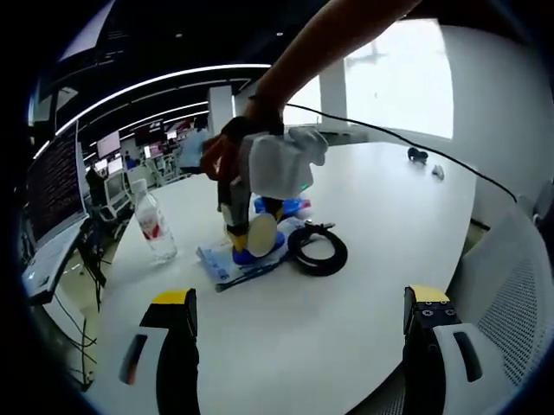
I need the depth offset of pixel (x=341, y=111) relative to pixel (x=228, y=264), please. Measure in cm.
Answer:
about 245.2 centimetres
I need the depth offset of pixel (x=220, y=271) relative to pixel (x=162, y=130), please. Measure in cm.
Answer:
about -206.3 centimetres
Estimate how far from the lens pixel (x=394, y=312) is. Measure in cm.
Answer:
about 19.5 centimetres
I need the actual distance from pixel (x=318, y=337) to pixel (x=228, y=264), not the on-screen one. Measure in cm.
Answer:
about 19.6 centimetres
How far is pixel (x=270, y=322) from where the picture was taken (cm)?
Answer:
about 20.6 centimetres
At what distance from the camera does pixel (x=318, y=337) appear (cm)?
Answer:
about 18.2 centimetres
